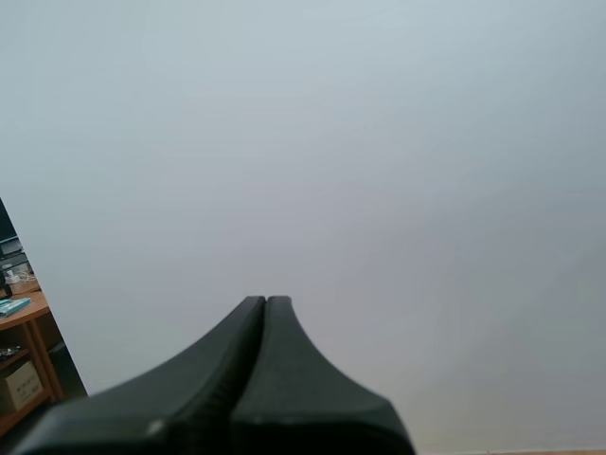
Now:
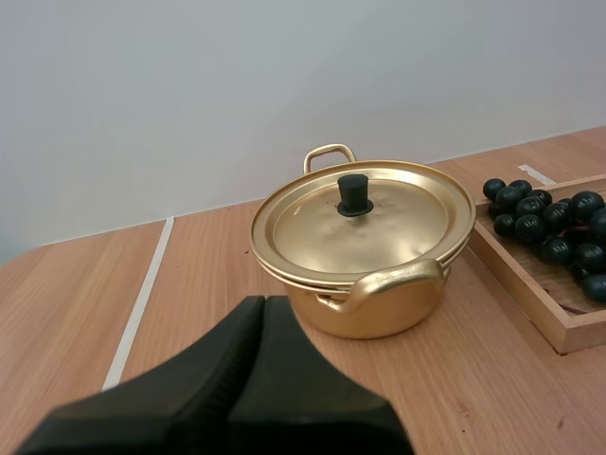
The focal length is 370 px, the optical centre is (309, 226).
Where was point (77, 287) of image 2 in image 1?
out of view
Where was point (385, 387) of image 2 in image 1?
out of view
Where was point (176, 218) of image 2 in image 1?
out of view
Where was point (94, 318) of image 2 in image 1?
out of view
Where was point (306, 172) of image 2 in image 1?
out of view
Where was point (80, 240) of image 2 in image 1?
out of view
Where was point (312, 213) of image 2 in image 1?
out of view
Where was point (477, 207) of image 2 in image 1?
out of view
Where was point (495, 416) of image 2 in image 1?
out of view
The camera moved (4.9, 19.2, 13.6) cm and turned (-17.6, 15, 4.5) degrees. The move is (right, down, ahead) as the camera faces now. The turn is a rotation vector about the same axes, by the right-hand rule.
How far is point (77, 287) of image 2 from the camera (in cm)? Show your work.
In image 1: out of view, so can't triangulate
Depth ≈ 40.0 cm
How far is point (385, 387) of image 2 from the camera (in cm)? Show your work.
In image 1: out of view, so can't triangulate
Depth ≈ 24.0 cm
